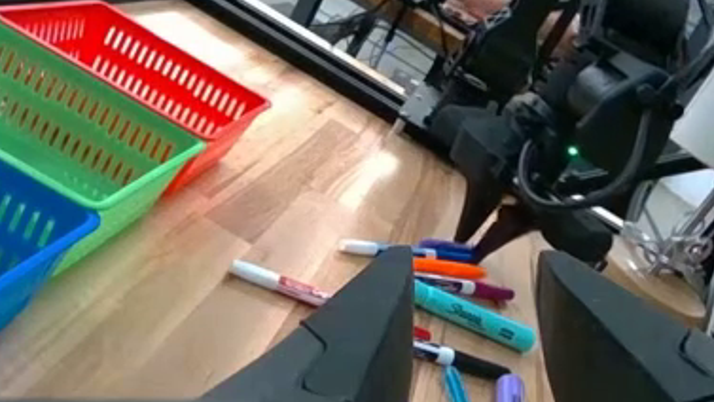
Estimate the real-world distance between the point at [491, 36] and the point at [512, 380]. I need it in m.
0.417 m
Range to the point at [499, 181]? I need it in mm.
449 mm
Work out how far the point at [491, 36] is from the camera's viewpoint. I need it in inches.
26.7 in
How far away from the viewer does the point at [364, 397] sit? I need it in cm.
6.3 cm
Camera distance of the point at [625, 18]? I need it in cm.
42.8 cm
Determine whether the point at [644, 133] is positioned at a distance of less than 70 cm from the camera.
yes
